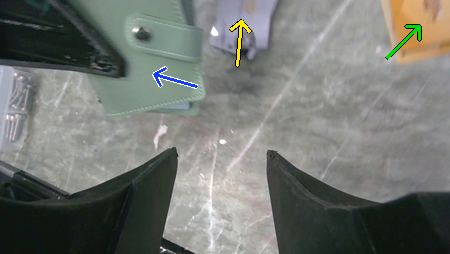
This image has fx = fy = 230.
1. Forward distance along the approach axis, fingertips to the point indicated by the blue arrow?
~46 mm.
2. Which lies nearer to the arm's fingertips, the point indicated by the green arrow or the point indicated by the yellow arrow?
The point indicated by the yellow arrow.
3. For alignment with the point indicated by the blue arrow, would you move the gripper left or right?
Left.
